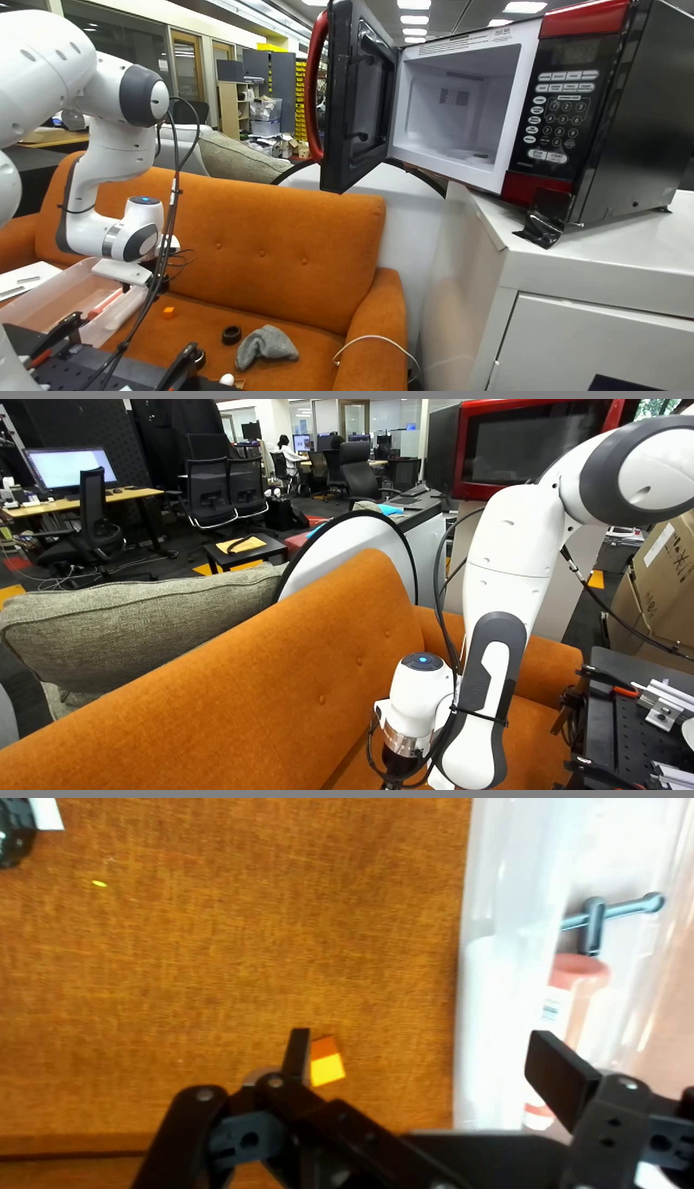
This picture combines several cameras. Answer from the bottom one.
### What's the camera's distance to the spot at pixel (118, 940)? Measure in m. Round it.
Approx. 0.26 m.

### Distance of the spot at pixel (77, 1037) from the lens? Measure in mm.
Approx. 283 mm.

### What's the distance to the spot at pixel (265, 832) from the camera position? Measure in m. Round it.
Approx. 0.25 m.

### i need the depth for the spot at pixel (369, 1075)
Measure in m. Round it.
Approx. 0.35 m.

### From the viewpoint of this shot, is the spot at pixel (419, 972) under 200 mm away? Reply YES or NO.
NO.

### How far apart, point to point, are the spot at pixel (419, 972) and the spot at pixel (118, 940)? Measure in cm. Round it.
Approx. 22 cm.

